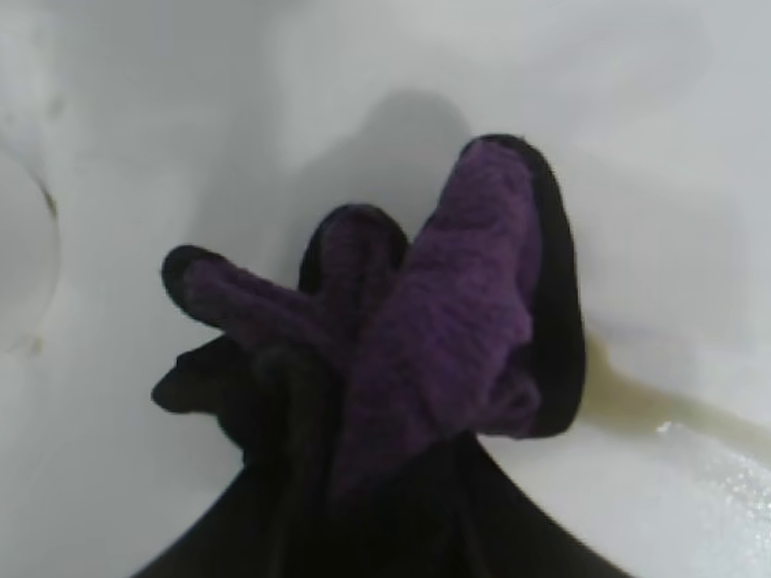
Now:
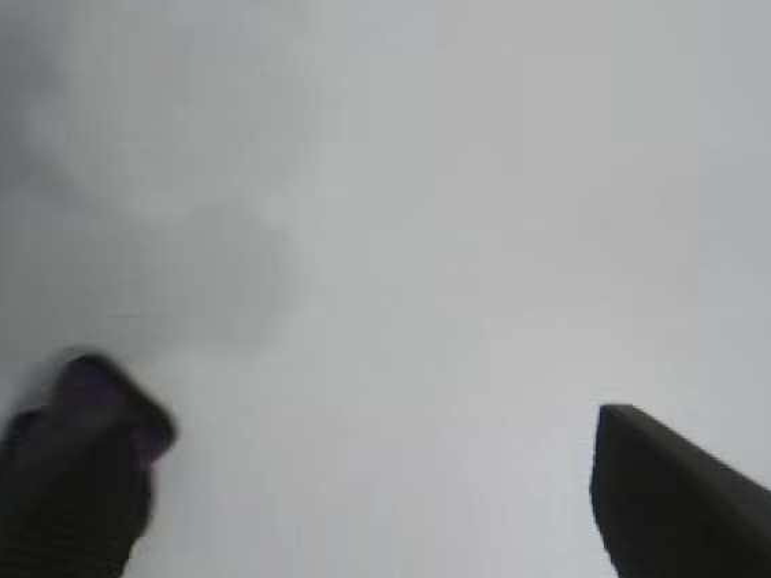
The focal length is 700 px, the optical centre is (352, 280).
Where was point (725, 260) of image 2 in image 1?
out of view
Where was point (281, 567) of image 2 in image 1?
out of view
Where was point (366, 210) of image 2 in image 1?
out of view
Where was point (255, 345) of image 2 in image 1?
out of view
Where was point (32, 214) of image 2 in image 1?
out of view
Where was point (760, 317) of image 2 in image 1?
out of view
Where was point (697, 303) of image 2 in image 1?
out of view
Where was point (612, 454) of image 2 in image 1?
on the gripper
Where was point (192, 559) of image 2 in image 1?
out of view
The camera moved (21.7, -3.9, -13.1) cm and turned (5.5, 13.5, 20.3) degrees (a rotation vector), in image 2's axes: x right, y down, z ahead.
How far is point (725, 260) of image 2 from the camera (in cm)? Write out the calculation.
Same point in image 1: out of view, so can't triangulate
Estimated depth ≈ 32.4 cm
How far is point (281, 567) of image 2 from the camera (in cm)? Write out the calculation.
Same point in image 1: out of view, so can't triangulate
Estimated depth ≈ 29.1 cm
